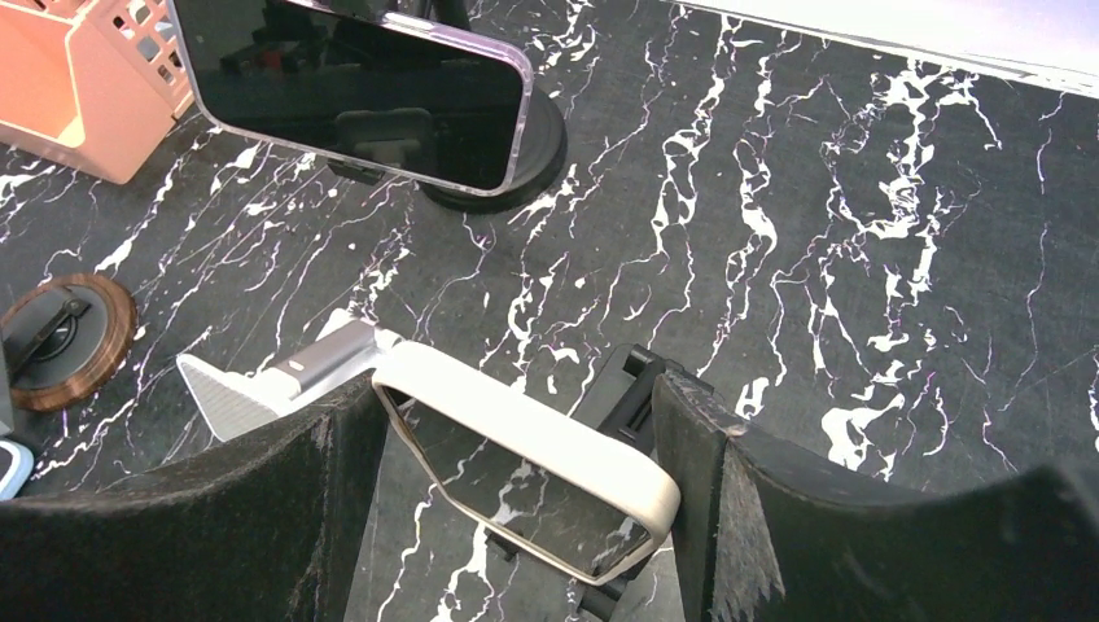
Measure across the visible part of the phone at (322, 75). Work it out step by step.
Actual span ≈ 15.0 cm
Edges: (180, 39), (522, 126)
Span in the image = √((522 - 180)² + (126 - 39)²) = 353 px
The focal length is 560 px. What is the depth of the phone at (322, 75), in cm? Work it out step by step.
Depth = focal length × actual span / span in the image = 560 × 15.0 / 353 = 23.8 cm
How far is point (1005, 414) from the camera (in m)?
0.304
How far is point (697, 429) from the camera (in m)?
0.107
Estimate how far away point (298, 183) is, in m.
0.402
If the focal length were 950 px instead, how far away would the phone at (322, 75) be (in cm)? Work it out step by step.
Depth = focal length × actual span / span in the image = 950 × 15.0 / 353 = 40.4 cm
